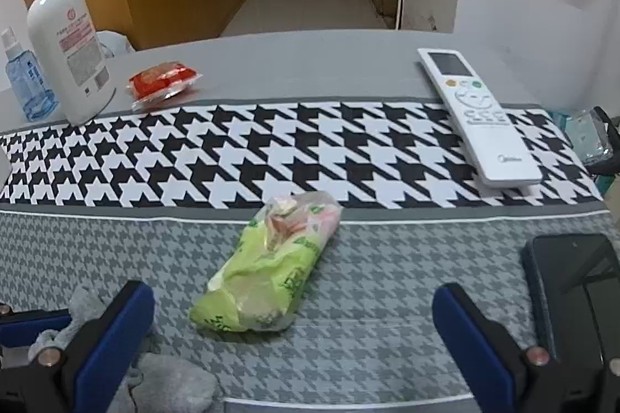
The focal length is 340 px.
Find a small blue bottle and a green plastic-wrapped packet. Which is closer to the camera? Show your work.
Small blue bottle: at (26, 82), depth ≈ 30.2 cm
Green plastic-wrapped packet: at (269, 275), depth ≈ 13.9 cm
Depths: 13.9 < 30.2
Answer: green plastic-wrapped packet
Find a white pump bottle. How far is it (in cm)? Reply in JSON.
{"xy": [68, 43], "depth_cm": 25.2}
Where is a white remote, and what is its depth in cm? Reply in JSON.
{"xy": [477, 115], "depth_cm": 22.7}
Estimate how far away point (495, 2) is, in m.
0.910
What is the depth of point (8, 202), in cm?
23.8
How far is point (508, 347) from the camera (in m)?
0.068
